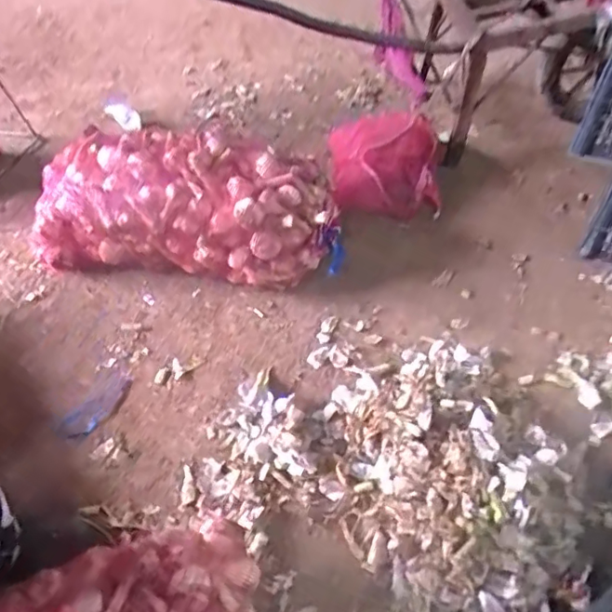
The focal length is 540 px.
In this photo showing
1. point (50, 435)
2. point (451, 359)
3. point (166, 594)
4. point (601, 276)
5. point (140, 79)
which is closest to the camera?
point (166, 594)

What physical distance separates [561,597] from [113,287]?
3.162ft

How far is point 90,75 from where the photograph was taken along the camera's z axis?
4.999ft

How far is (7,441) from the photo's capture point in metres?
0.937

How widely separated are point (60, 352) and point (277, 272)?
44.9cm

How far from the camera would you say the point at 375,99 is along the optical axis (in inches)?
55.08

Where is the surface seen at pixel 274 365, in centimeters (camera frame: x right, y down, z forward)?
(-6.3, 11.9, 109.7)

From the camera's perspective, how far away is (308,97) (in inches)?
58.27

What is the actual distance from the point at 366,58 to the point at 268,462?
3.396 feet

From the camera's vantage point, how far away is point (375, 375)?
1.047m

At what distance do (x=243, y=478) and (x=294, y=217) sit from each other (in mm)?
480

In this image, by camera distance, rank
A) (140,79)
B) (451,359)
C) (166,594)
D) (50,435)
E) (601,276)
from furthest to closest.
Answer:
1. (140,79)
2. (601,276)
3. (451,359)
4. (50,435)
5. (166,594)

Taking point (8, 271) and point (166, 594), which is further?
point (8, 271)

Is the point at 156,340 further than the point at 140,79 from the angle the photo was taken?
No

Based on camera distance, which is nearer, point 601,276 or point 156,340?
point 156,340

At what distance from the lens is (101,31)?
160.9 cm

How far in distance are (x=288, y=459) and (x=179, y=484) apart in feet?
0.622

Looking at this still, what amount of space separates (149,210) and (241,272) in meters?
0.211

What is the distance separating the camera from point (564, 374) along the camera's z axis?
108.0cm

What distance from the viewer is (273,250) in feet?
3.531

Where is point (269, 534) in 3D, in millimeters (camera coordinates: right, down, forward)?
(-58, 360, 859)

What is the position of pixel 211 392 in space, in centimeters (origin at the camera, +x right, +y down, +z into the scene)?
(-17.7, 16.1, 102.1)

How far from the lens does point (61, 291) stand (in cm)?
112.9
